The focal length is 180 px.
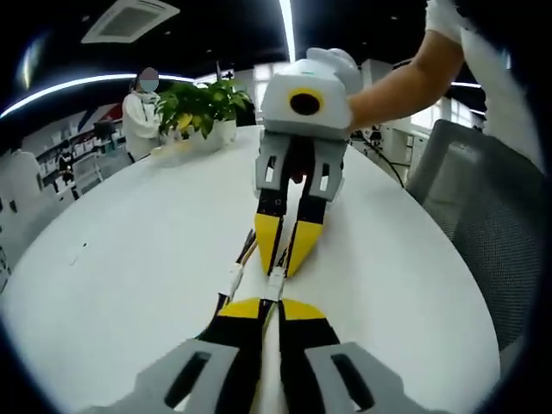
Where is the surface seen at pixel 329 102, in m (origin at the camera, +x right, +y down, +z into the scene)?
(0.041, -0.084, 0.114)

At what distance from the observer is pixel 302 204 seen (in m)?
0.147

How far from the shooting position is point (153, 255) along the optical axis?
0.183 metres

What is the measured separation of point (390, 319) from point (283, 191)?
140mm

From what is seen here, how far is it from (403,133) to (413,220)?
368.2 centimetres

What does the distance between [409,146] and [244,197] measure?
3.883 meters

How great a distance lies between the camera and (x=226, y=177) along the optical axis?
1.265 ft

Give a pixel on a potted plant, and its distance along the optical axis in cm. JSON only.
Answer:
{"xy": [203, 108], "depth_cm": 51.9}

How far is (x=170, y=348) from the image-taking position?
0.306 ft

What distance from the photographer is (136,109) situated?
90.6cm

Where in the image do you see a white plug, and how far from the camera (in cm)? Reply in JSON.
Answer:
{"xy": [274, 285], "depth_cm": 13.6}

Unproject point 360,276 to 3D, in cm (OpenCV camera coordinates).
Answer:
(7.9, 5.6, 14.5)

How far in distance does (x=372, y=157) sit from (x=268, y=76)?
13.069ft

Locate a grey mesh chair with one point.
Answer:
(483, 224)

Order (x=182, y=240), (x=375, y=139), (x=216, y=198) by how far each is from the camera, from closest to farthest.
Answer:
(x=182, y=240), (x=216, y=198), (x=375, y=139)

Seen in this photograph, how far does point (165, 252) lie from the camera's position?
18.8 centimetres

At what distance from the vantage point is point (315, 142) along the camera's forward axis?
16.0 cm

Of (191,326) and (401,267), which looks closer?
(191,326)

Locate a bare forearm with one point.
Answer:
[405, 78]

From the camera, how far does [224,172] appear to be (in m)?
0.418

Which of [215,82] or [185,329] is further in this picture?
[215,82]
